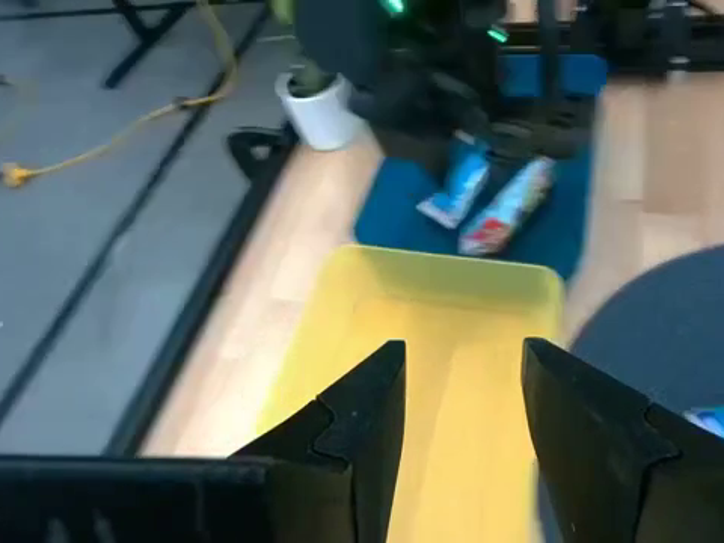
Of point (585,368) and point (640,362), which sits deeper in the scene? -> point (640,362)
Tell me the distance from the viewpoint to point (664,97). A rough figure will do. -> 0.49 m
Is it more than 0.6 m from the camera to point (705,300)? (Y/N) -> N
